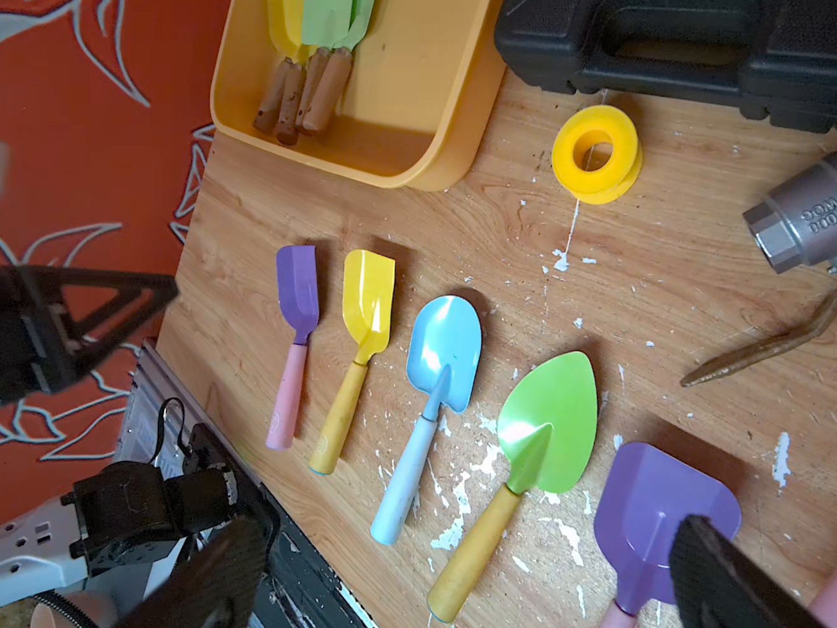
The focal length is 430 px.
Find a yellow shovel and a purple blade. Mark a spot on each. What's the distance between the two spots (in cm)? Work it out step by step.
Yellow shovel: at (366, 268), depth ≈ 41.0 cm
Purple blade: at (294, 261), depth ≈ 46.9 cm
Difference in the image plane ≈ 9.3 cm
Depth difference = 46.9 - 41.0 = 5.9 cm
Straight-line distance = √(difference in the image plane² + depth difference²) = √(9.3² + 5.9²) = 11.0 cm
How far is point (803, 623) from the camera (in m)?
0.065
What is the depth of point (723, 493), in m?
0.244
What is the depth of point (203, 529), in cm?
49.0
